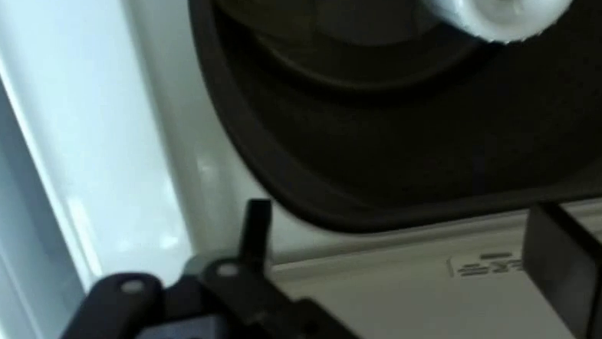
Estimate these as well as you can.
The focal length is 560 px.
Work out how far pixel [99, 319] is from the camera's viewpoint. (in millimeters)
101 millimetres
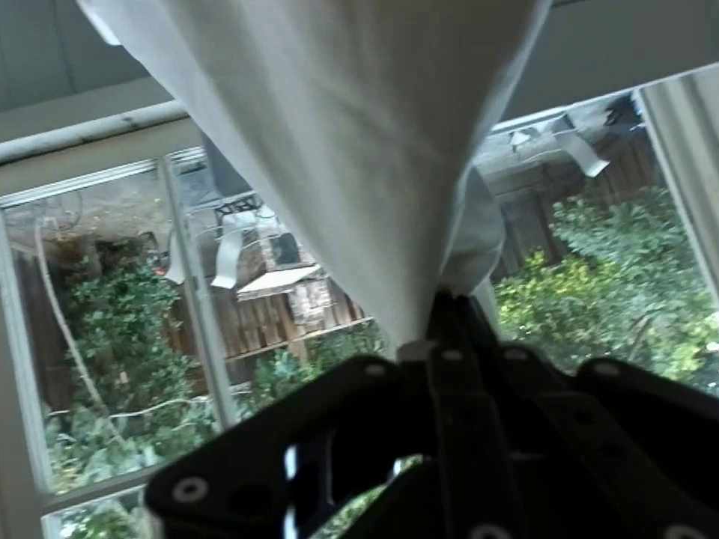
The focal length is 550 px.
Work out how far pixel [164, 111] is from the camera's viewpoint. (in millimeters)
766 millimetres
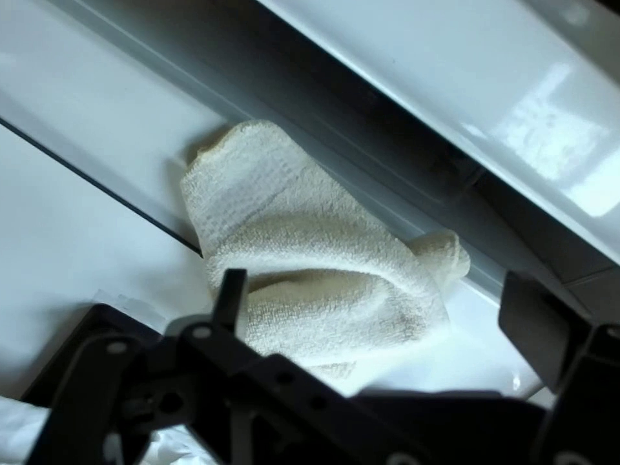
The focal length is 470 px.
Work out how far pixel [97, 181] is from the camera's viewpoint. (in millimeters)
297 millimetres
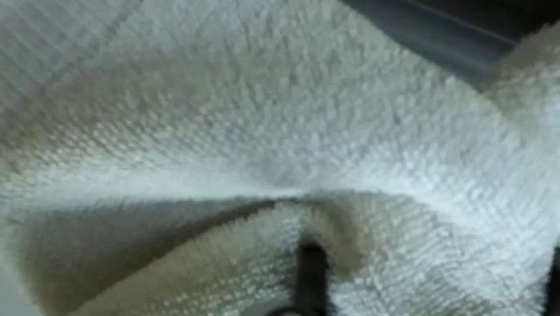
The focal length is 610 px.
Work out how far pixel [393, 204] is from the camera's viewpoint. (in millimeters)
139 millimetres
